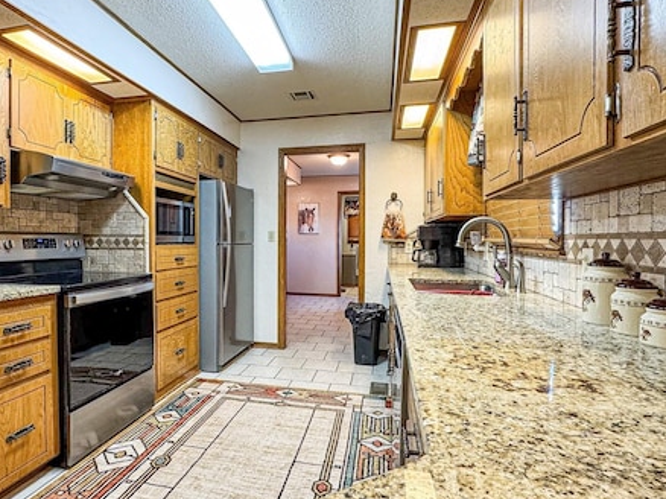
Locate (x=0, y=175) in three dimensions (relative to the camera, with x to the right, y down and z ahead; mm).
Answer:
(-1633, -362, 1899)

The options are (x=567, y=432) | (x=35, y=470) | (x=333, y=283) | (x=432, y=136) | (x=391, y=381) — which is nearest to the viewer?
(x=567, y=432)

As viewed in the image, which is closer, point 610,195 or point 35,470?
point 610,195

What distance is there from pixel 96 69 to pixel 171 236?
1.25m

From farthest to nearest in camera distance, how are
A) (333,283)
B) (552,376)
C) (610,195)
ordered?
(333,283), (610,195), (552,376)

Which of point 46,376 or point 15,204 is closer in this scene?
point 46,376

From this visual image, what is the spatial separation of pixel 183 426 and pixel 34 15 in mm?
2251

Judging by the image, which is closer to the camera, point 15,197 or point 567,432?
point 567,432

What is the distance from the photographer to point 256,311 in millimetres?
4356

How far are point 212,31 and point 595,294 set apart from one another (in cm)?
235

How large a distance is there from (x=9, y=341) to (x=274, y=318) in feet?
9.21

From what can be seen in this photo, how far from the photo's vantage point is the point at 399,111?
348 cm

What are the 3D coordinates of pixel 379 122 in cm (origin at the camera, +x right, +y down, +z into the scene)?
(42, -125, 428)

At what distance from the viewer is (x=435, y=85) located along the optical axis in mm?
2922

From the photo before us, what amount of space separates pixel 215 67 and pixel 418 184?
223 centimetres

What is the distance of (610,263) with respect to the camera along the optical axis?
1.43m

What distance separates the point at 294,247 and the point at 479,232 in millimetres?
5515

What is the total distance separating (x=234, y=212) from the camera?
3.90 m

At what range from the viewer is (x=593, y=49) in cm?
90

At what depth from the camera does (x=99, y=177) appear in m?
2.31

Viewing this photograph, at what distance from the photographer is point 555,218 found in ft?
6.47

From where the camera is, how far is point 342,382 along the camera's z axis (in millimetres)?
3354

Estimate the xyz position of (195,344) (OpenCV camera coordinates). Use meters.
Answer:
(-1.16, 0.79, 3.46)
